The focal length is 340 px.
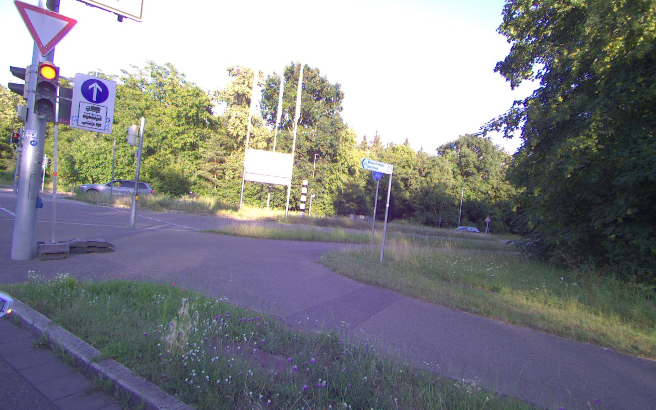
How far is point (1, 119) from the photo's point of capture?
48.1m

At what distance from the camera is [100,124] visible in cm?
592

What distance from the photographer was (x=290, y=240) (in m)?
13.1

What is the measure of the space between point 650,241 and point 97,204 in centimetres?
2195

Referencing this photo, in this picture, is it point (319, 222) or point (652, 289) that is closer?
point (652, 289)

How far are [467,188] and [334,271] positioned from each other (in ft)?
230

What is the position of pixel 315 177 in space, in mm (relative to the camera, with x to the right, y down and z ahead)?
(-1956, -4925, 47258)

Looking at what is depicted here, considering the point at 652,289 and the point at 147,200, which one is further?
the point at 147,200

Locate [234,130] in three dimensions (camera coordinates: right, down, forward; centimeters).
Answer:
(-1225, -1046, 4366)

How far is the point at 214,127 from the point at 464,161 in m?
49.7

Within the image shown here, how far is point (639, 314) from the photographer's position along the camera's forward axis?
5.60 meters

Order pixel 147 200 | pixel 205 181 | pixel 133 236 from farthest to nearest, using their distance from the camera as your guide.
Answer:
pixel 205 181 > pixel 147 200 > pixel 133 236

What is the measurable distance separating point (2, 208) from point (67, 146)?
33391 millimetres

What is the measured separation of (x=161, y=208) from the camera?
19.3 meters

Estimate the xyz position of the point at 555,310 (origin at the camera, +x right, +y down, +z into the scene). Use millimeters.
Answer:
(3775, 1544, 5643)

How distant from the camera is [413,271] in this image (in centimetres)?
811

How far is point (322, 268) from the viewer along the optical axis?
7.82 meters

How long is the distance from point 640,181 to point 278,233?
10.5 m

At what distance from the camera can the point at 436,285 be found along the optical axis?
6.84m

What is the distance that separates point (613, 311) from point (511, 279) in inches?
99.8

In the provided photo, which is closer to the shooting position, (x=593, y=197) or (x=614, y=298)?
(x=614, y=298)

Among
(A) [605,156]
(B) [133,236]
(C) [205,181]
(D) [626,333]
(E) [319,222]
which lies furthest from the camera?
(C) [205,181]

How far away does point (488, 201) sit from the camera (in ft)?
232
